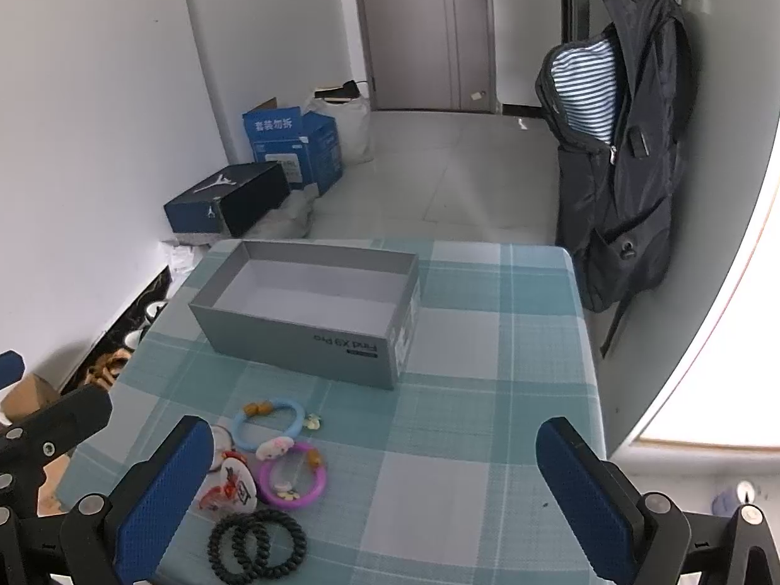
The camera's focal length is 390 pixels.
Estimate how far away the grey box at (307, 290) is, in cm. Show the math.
True span ≈ 11.7 cm
Opposite edges: (292, 370), (316, 244)
Apparent span = √((316 − 292)² + (370 − 244)²) = 128 px
Depth = focal length × true span / apparent span = 390 × 11.7 / 128 = 35.6 cm
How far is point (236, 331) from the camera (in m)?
0.31
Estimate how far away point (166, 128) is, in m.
1.01
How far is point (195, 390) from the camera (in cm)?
31.9
